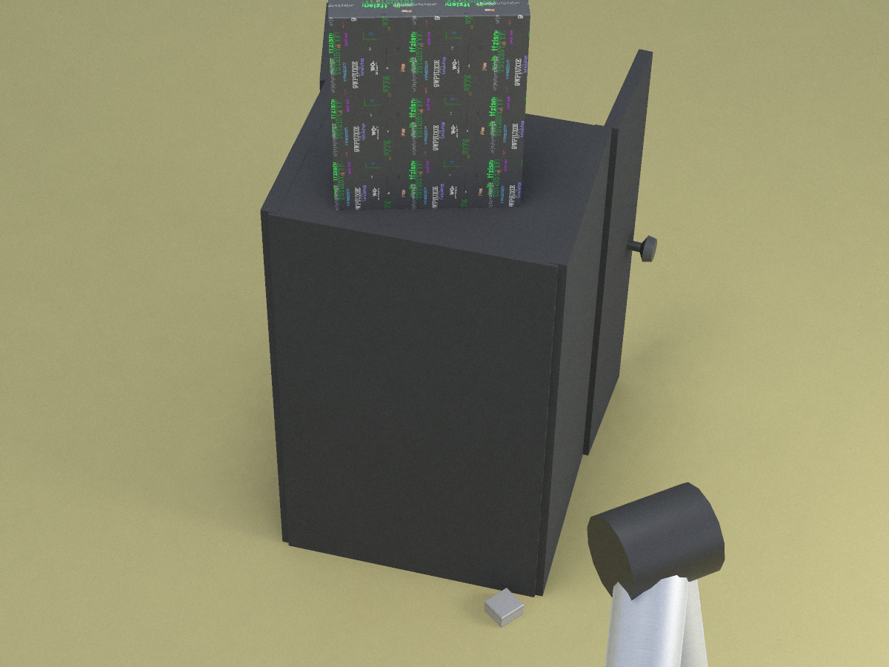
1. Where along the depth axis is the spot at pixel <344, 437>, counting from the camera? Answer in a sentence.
The camera depth at the spot at pixel <344, 437> is 189 cm.
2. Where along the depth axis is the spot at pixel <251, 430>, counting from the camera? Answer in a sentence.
The camera depth at the spot at pixel <251, 430> is 214 cm.
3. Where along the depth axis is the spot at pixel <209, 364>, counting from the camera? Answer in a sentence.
The camera depth at the spot at pixel <209, 364> is 221 cm.
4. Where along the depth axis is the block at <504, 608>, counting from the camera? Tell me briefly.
The camera depth at the block at <504, 608> is 195 cm.
